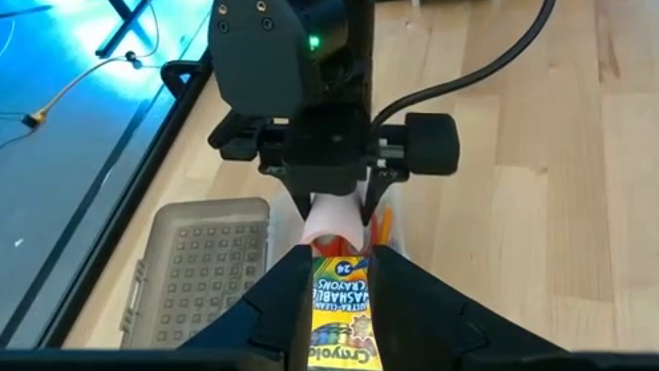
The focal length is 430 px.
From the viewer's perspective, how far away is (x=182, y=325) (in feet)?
1.405

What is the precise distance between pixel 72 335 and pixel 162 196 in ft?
0.641

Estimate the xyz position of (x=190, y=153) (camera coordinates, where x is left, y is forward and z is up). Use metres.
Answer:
(0.194, 0.589, 0.044)

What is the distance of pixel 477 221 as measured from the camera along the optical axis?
41.9 centimetres

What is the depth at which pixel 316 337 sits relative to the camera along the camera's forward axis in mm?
336

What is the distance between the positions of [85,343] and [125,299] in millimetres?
61

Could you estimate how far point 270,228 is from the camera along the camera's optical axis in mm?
475

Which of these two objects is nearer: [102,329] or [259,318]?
[259,318]

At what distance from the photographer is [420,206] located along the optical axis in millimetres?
444

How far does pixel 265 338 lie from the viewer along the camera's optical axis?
2.42 inches

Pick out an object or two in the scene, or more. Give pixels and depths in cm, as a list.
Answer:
- crayons (344, 330): 33.5 cm

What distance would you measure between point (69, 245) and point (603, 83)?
1933mm

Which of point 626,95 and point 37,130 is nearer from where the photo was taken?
point 626,95

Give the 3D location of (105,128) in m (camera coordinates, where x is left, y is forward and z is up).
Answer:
(1.178, 2.182, 0.301)

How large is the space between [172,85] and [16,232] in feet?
5.739

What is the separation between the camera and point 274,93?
0.232 meters

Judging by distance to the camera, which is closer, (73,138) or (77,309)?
(77,309)

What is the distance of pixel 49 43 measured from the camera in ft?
9.744
